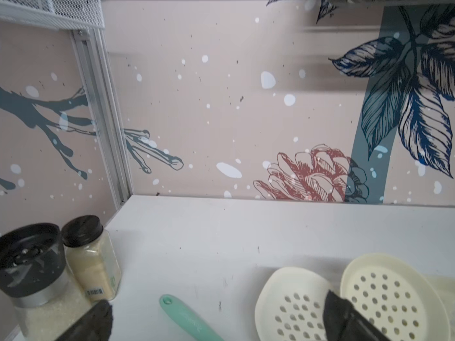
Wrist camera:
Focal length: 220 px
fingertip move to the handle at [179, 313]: 48 mm to the left / 170 mm down / 112 mm forward
